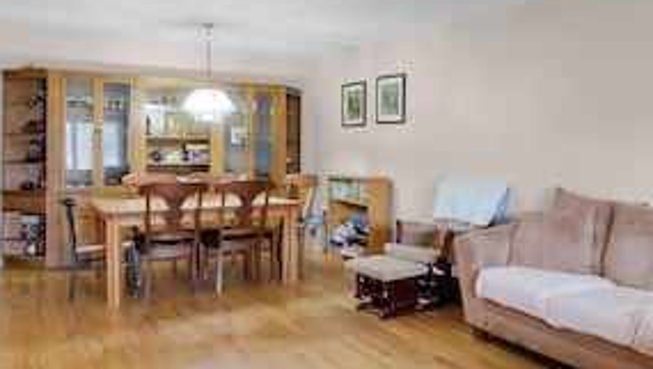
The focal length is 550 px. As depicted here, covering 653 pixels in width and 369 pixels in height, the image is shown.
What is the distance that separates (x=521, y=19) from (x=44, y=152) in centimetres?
457

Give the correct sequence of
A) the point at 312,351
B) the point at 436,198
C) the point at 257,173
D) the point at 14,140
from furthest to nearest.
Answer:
the point at 257,173 → the point at 14,140 → the point at 436,198 → the point at 312,351

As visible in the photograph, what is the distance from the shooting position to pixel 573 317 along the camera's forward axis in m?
2.66

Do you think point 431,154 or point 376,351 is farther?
point 431,154

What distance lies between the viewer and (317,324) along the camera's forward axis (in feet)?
12.1

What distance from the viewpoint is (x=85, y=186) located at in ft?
18.6

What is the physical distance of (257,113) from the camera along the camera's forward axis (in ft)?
21.4

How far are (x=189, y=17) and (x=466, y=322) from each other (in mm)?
3220

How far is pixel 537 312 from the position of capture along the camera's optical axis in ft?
9.37

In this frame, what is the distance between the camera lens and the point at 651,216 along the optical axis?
117 inches

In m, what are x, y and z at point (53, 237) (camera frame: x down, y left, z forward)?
(0.49, 2.56, 5.43)

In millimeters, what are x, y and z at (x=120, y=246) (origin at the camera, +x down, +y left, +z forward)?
(445, 1494, 4180)

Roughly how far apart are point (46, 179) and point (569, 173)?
15.4ft

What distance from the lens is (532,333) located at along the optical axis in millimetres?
2945

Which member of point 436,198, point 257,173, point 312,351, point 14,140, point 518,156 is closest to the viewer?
point 312,351

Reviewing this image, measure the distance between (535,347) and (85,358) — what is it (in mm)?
2440

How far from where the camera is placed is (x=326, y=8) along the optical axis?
4.23 m

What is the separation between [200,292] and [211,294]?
0.12 metres

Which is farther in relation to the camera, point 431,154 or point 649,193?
point 431,154

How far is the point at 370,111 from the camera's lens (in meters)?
5.73

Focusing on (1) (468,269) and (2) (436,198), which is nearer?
(1) (468,269)

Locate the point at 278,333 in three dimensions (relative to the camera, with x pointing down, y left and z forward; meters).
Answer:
(0.92, 0.28, 3.50)

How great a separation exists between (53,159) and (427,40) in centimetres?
373
